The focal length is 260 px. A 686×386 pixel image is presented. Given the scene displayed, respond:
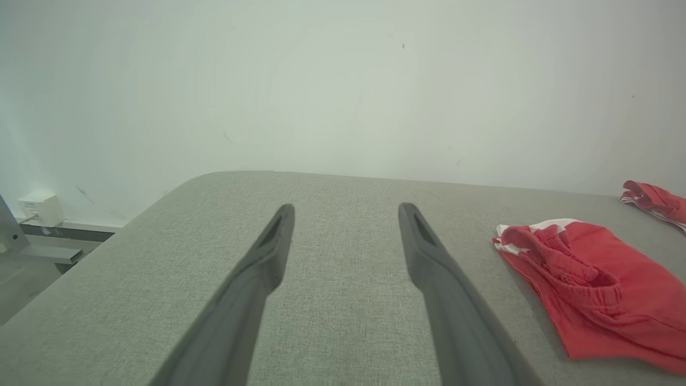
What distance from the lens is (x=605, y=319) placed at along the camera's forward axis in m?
0.200

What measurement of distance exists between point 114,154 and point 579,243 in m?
0.992

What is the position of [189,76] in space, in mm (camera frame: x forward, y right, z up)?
(605, -359, 300)

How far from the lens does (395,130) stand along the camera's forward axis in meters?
0.647

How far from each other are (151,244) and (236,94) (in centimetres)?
43.8

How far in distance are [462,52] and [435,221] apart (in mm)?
435

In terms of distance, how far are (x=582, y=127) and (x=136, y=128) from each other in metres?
1.136

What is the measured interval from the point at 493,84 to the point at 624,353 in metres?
0.578

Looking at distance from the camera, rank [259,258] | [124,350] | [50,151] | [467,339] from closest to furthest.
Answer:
[467,339] < [259,258] < [124,350] < [50,151]

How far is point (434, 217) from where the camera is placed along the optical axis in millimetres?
376

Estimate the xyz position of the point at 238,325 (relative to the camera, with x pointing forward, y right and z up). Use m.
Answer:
(0.064, -0.026, -0.030)

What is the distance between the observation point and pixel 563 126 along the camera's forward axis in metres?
0.629

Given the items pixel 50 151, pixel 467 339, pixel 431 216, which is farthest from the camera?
pixel 50 151

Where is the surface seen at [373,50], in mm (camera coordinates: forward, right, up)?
(574, 69, 340)

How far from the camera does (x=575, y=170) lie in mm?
675

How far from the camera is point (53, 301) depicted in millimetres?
242

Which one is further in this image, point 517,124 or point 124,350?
point 517,124

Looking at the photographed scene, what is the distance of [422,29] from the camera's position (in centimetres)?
55.4

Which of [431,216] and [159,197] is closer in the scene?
[431,216]

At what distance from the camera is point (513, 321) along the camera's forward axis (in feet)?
0.773

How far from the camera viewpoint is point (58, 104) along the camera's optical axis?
63.7 centimetres

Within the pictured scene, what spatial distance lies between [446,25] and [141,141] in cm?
79.2

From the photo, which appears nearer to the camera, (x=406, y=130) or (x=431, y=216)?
(x=431, y=216)
